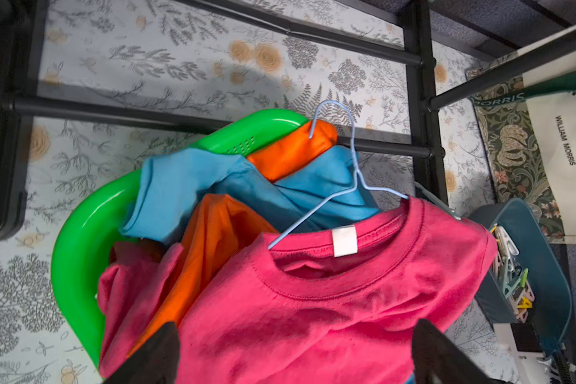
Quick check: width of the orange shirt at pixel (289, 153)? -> It measures about 0.039 m.
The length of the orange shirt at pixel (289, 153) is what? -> I'd say 0.100 m.
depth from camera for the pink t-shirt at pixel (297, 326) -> Looks like 0.235 m.
